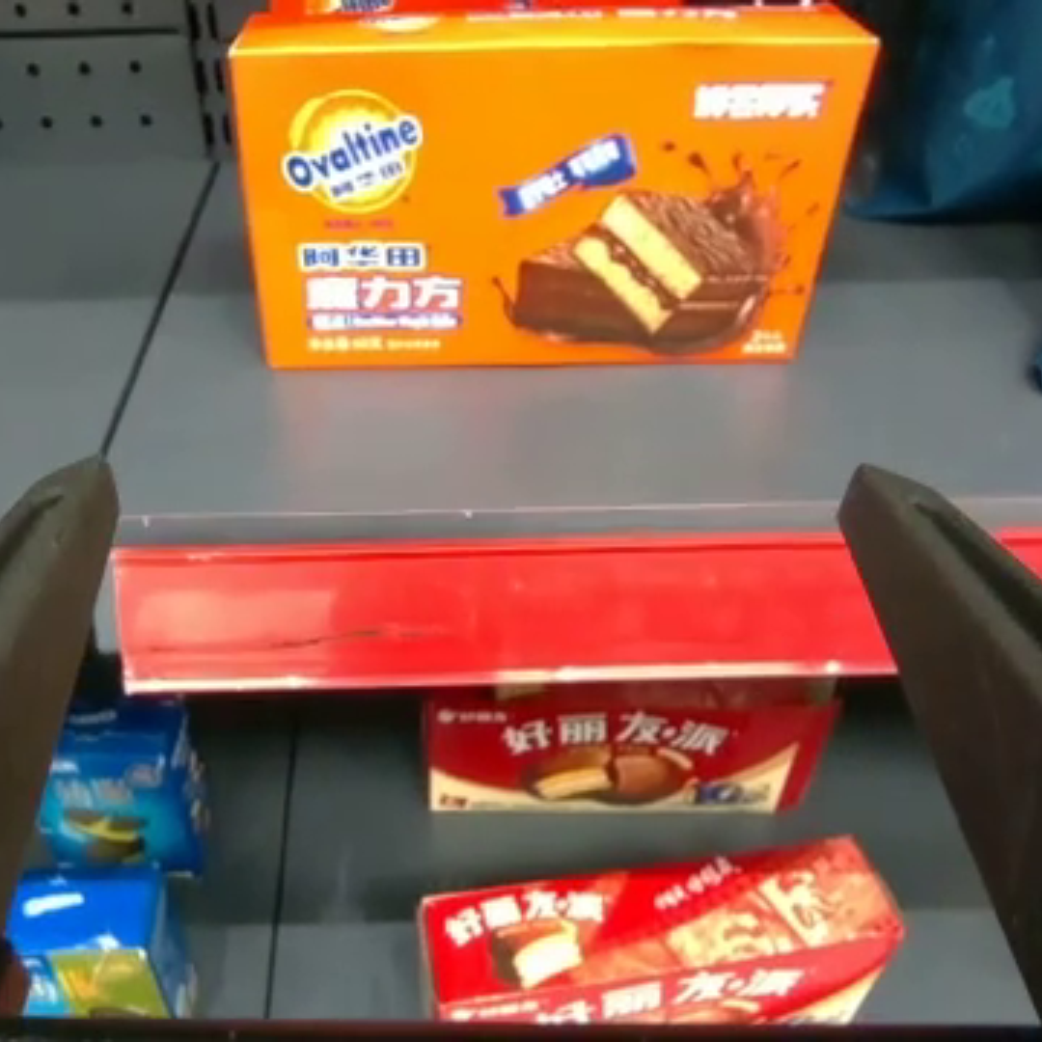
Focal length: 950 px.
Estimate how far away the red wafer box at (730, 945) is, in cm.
50.2
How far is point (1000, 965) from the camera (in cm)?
59.5
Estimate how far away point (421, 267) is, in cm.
30.1
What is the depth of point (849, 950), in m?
0.494
